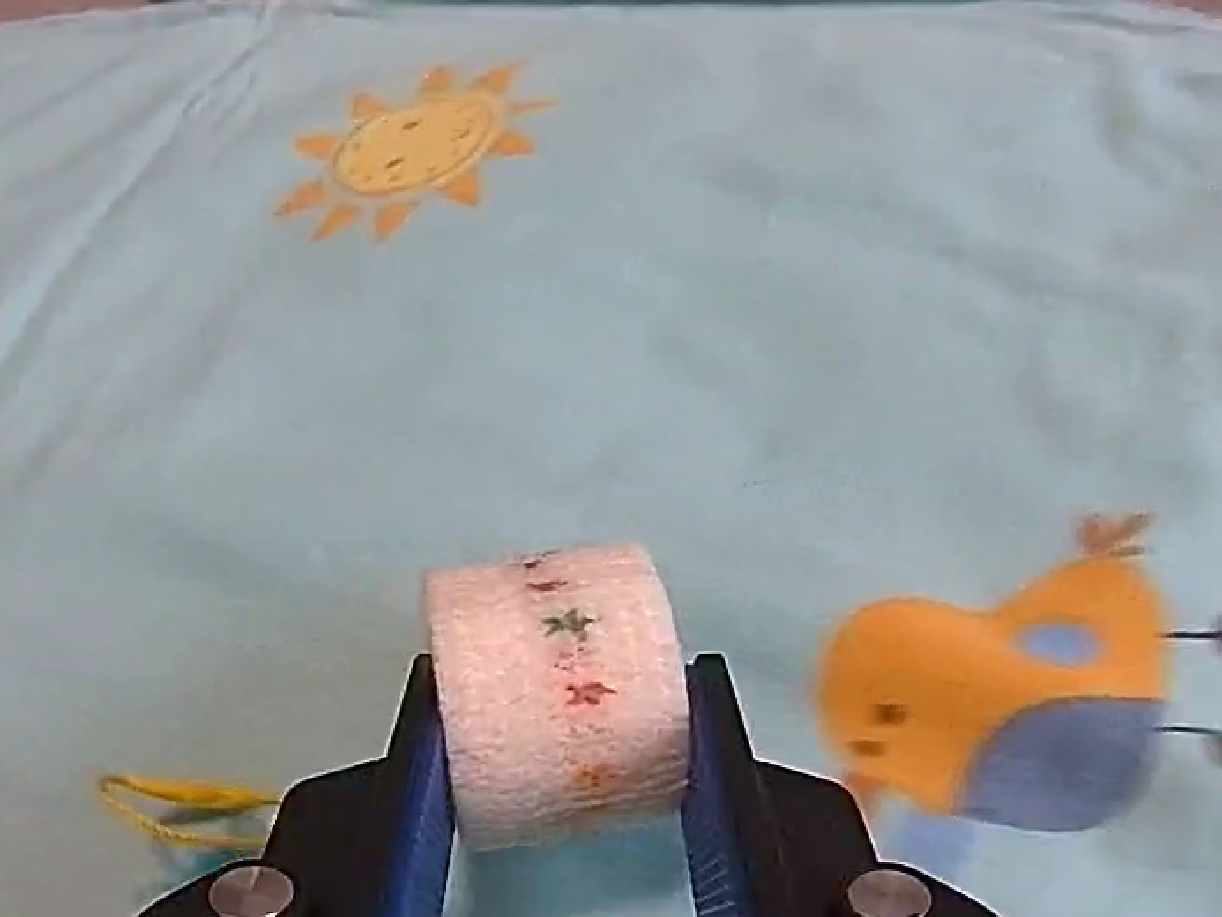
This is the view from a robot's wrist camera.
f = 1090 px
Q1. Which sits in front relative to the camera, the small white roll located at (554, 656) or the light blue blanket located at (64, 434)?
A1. The small white roll

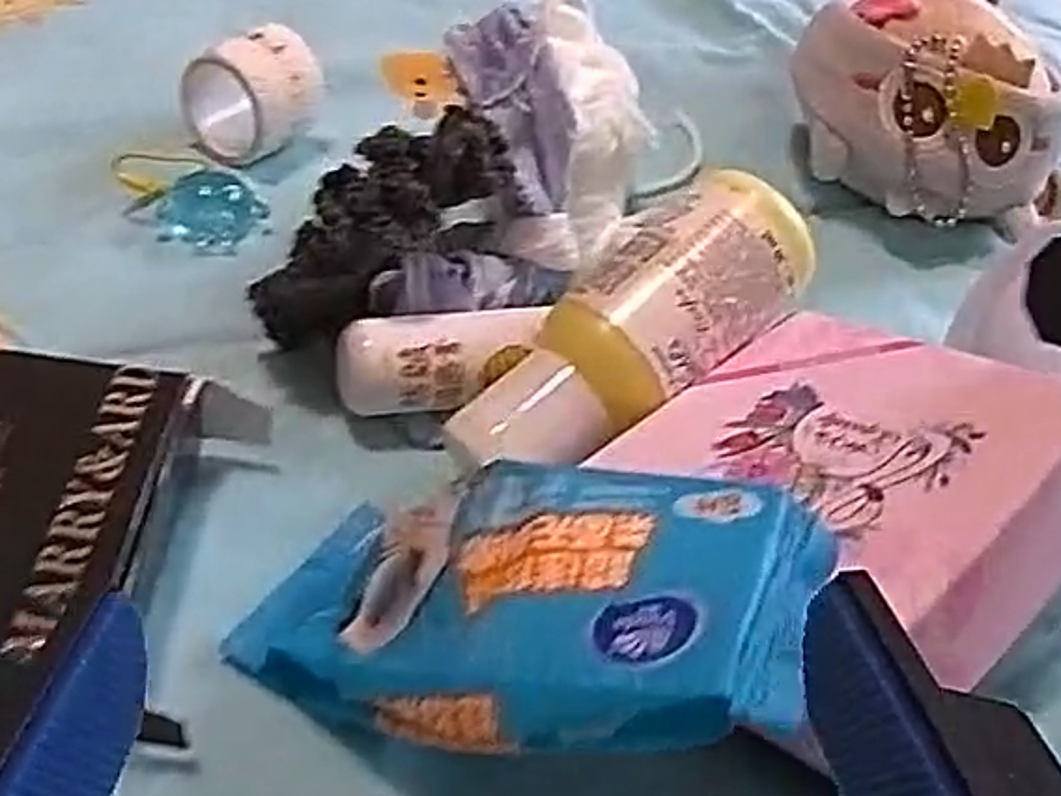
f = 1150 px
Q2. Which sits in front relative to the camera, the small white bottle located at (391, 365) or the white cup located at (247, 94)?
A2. The small white bottle

